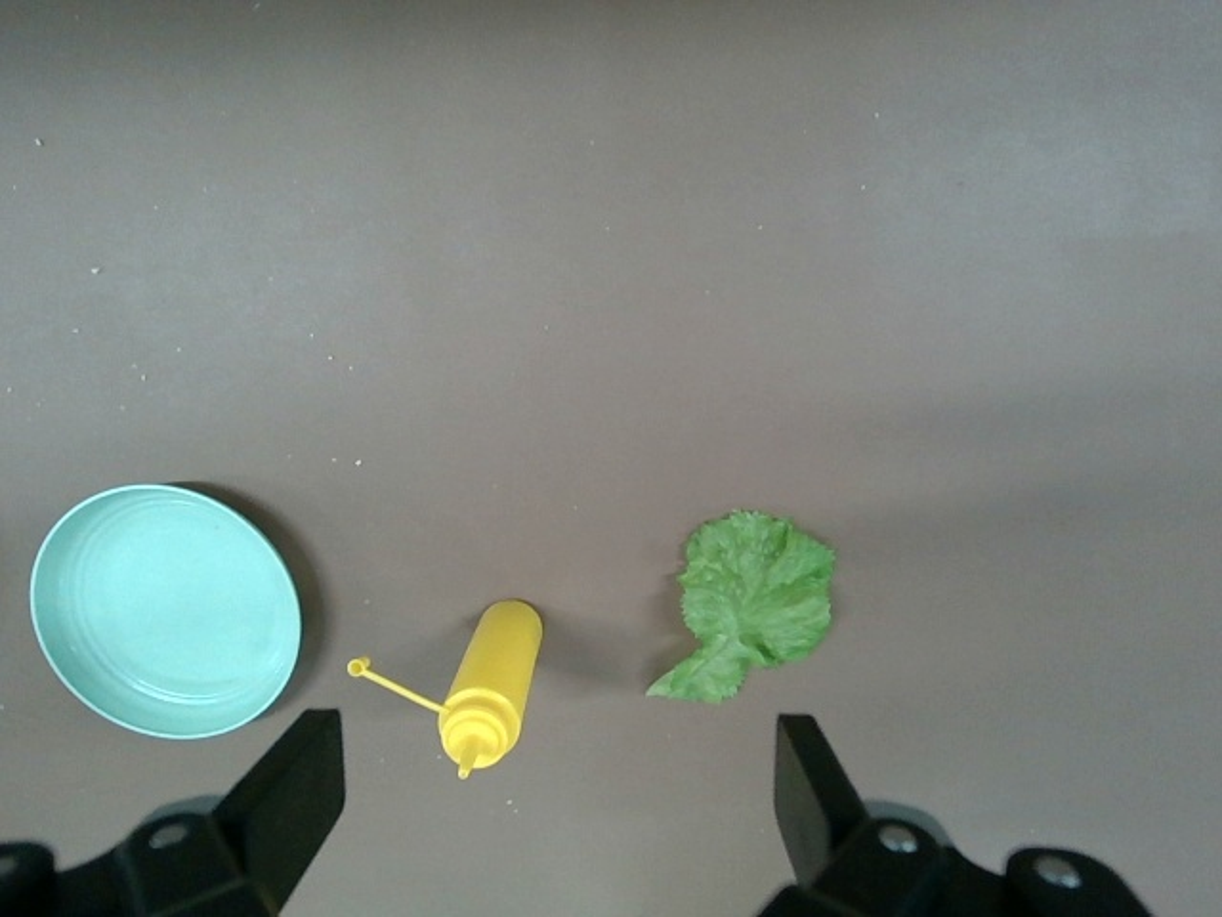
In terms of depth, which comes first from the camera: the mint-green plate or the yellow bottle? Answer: Out of the mint-green plate and the yellow bottle, closest to the camera is the yellow bottle.
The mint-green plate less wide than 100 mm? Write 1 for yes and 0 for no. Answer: 0
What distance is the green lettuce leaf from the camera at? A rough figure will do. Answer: In camera coordinates, the green lettuce leaf has a depth of 538 mm.
